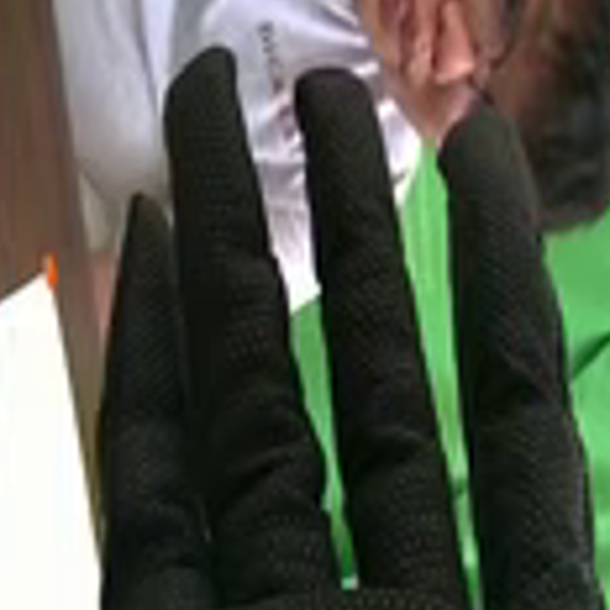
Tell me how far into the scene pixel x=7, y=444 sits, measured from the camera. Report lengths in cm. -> 31.5 cm
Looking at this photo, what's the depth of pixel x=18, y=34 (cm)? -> 36.7 cm
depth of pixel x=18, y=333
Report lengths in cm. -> 33.4 cm
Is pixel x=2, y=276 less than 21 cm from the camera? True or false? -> false
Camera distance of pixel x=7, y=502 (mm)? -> 310 mm
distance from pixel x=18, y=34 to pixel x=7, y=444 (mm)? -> 141 mm
